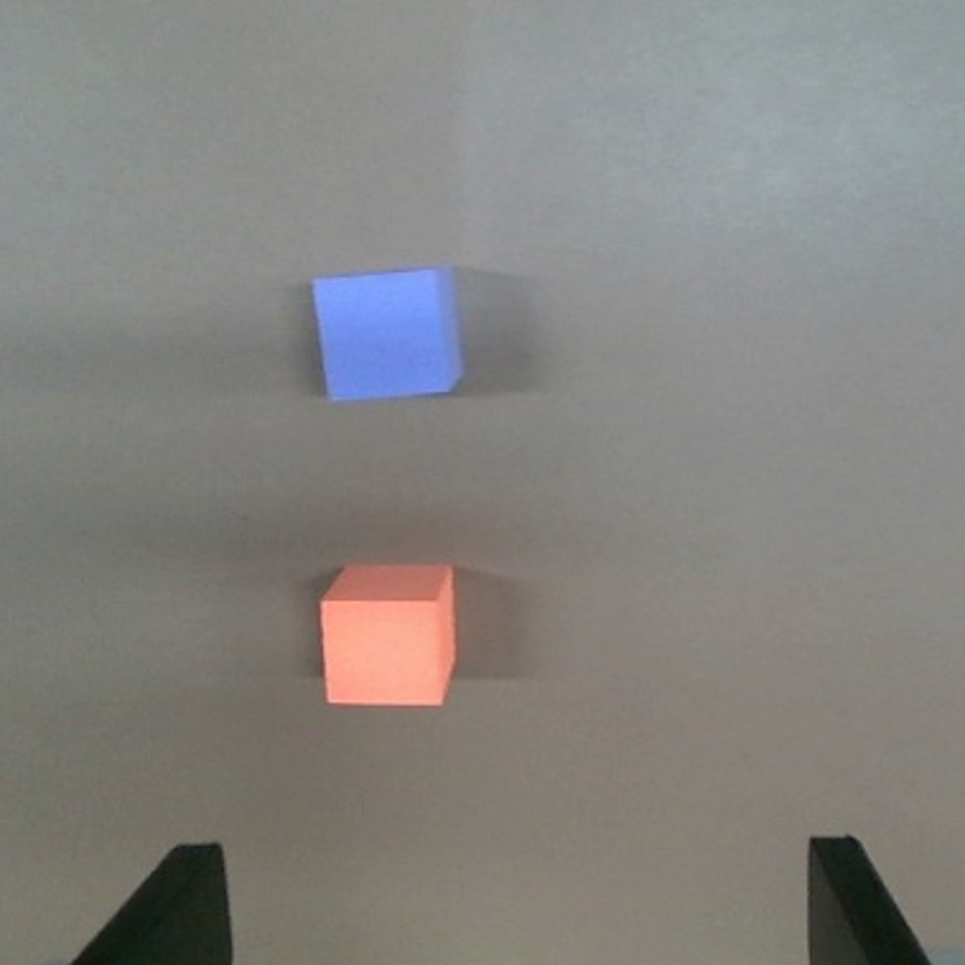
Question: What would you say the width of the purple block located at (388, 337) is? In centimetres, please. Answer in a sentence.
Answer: The real-world width of the purple block located at (388, 337) is close to 6.7 cm.

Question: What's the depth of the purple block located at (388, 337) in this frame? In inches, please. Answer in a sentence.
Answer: In this image, the depth of the purple block located at (388, 337) is roughly 18.8 in.

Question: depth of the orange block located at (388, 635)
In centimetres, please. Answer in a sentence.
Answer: From the lens, the orange block located at (388, 635) is about 52.2 cm away.

